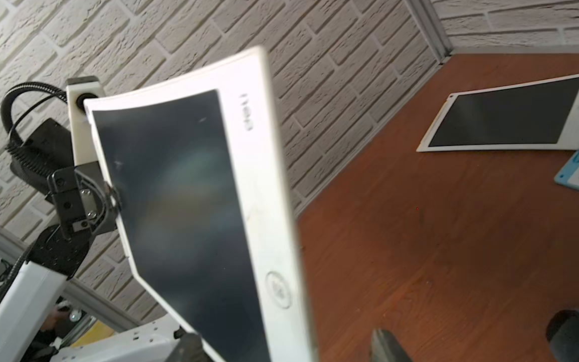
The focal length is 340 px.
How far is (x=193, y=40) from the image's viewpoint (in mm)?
729

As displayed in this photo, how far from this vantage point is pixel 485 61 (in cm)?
69.0

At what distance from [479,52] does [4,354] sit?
3.098 ft

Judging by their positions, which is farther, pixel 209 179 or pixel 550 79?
pixel 550 79

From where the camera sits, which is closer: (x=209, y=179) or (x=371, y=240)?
(x=209, y=179)

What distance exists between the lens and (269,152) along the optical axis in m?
0.108

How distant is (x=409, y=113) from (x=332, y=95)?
19.7cm

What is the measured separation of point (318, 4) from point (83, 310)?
88.3 centimetres

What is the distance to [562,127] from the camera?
1.550 feet

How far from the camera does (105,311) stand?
85.5cm

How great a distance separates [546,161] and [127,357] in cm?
65.1

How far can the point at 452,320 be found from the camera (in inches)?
16.48

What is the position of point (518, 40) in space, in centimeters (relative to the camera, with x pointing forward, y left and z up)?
(61.8, -43.4, 24.9)

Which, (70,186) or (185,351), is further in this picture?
(70,186)

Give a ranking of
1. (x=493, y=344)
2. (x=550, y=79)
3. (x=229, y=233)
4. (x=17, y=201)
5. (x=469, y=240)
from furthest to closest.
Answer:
(x=17, y=201) > (x=550, y=79) > (x=469, y=240) > (x=493, y=344) > (x=229, y=233)

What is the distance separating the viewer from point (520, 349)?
354mm

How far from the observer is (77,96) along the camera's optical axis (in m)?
0.342

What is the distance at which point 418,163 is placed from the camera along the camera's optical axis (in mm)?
639

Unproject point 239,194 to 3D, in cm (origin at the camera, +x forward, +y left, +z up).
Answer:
(12.7, 1.9, -0.4)

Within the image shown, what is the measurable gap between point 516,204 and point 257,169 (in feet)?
1.529

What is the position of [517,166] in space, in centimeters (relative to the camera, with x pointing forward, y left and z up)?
(48.6, -33.2, 2.1)

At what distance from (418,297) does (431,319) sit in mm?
36

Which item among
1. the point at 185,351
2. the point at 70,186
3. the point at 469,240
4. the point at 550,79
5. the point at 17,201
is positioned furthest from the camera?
the point at 17,201
